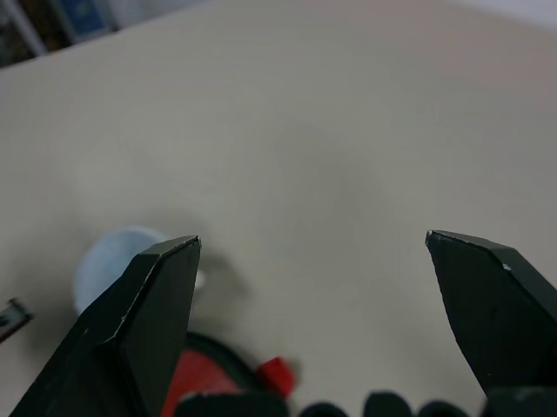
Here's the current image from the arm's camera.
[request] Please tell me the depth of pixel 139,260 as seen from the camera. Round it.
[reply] 3 in.
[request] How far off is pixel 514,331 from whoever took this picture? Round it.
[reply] 3 in.
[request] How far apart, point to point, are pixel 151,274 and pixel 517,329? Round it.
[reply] 3 in.
